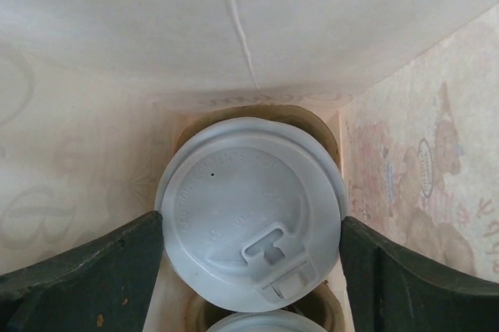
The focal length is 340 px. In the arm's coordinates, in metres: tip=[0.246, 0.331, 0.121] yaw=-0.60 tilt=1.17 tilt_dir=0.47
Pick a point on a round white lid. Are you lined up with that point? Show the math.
Round white lid: pixel (251, 195)
Going straight down, the gripper lands at: (249, 220)
Error right in the picture ≈ -0.010 m
Error up in the picture ≈ 0.010 m
Picture right, in the arm's axes = (cos(yaw), sin(yaw)) = (cos(-0.60), sin(-0.60)) = (0.825, -0.565)
Picture up, in the arm's axes = (-sin(yaw), cos(yaw)) = (0.565, 0.825)
Move = error right × picture right + error up × picture up = -0.010 × (0.825, -0.565) + 0.010 × (0.565, 0.825) = (-0.003, 0.014) m
Target = tip + move = (0.246, 0.331) + (-0.003, 0.014) = (0.243, 0.345) m
Length of the move = √((-0.003)² + 0.014²) = 0.014 m
Lined up (within 0.02 m)? 0.014 < 0.02, so yes
